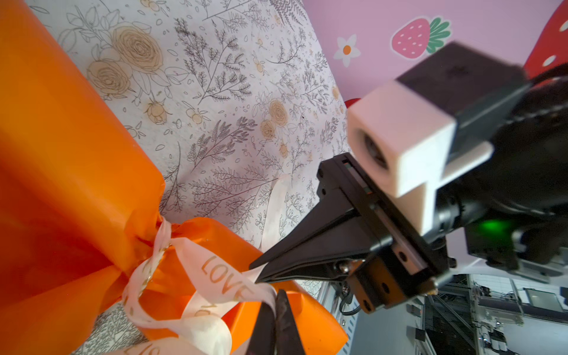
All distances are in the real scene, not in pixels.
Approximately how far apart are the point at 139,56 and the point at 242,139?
0.402ft

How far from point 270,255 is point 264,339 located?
0.216 ft

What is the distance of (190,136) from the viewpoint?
20.6 centimetres

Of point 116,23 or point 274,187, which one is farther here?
point 274,187

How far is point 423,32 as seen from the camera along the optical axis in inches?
15.51

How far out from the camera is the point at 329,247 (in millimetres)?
122

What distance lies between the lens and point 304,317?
163 millimetres

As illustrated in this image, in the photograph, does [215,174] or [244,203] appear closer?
[215,174]

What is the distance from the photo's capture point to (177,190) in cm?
18.9

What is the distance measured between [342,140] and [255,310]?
0.39 meters

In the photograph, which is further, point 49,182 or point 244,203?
point 244,203

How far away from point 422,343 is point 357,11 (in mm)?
897

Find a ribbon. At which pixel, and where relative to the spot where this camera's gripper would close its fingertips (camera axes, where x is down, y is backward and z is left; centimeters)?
(221, 277), offset (-0.7, -0.8, 2.7)

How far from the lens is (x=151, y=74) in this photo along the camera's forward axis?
0.614 feet

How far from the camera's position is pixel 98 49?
161mm

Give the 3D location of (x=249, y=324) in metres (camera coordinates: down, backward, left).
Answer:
(0.102, -0.156, 0.020)

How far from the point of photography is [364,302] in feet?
0.50

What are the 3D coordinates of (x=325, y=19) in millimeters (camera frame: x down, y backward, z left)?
(-363, -460, -117)
